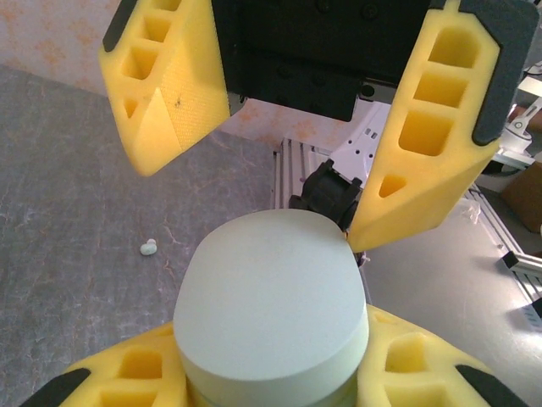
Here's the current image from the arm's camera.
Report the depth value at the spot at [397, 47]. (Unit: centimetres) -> 12.1 centimetres.
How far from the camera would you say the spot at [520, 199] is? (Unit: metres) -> 2.399 metres.
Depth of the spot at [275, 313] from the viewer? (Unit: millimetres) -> 62 millimetres.
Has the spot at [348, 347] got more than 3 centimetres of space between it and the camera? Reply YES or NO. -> YES.
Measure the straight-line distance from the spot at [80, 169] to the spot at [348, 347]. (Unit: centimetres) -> 56.5 centimetres.
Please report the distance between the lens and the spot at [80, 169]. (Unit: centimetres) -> 52.3 centimetres.
